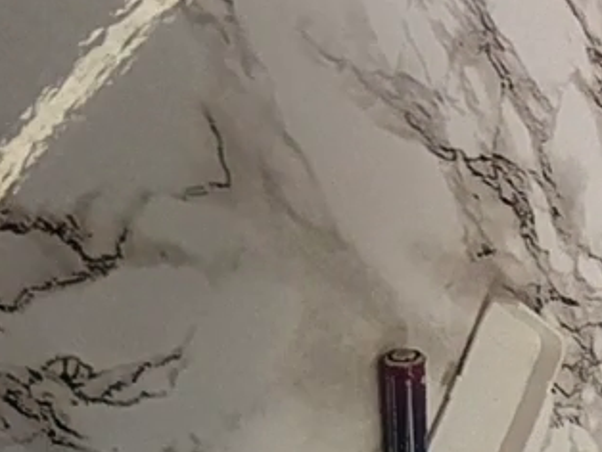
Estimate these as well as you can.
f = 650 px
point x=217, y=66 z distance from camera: 4.9 in
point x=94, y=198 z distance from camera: 4.4 in
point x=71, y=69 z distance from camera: 4.2 in
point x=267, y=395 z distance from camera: 5.5 in
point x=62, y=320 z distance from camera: 4.4 in
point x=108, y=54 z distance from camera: 4.4 in
